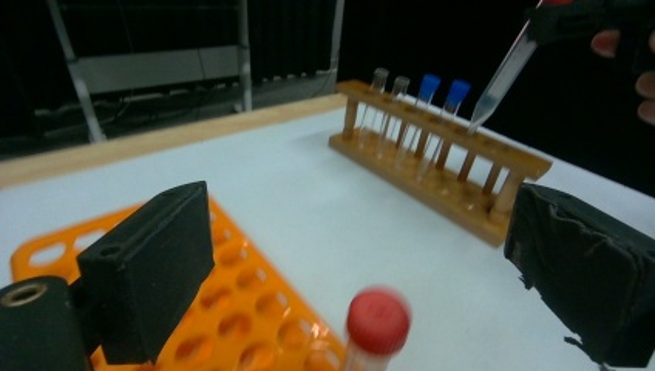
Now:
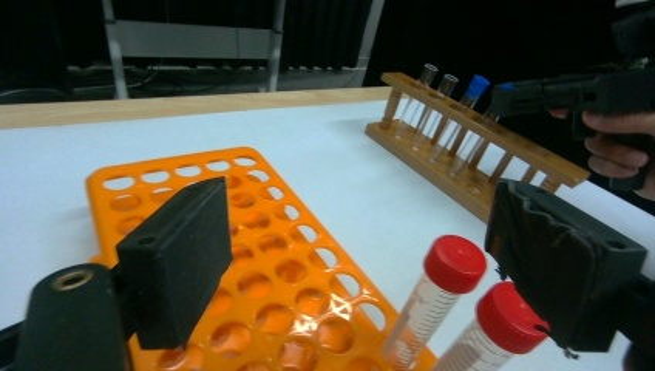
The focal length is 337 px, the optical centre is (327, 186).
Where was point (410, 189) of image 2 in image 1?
[377, 200]
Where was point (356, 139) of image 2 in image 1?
[320, 154]
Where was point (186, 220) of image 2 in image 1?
on the gripper
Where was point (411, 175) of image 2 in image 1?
[378, 184]
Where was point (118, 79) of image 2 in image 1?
[89, 118]
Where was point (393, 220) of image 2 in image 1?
[360, 238]
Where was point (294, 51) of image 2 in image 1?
[265, 62]
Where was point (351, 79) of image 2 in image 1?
[324, 83]
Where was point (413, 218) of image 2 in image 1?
[381, 232]
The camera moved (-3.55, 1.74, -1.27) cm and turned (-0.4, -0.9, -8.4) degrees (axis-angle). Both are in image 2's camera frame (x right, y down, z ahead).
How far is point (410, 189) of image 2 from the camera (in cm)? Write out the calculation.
In image 1: (377, 200)
Lens distortion: small
Corrected for the turn = (377, 200) rotated by (0.4, 0.9, 8.4) degrees = (380, 205)
Shift in x = 380 - 410 = -30 px
Pixels from centre = 380 - 327 = 53 px
Depth = (focal length * move right - pixels from centre * move ahead) / shift = (337 * (-3.55) - 53 * (-1.27)) / (-30) = (-1196.35 - (-67.31)) / (-30) = -1129.04 / (-30) = 37.6 cm
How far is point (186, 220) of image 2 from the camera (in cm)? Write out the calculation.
In image 1: it moves with the camera, so can't triangulate
Depth ≈ 7.3 cm
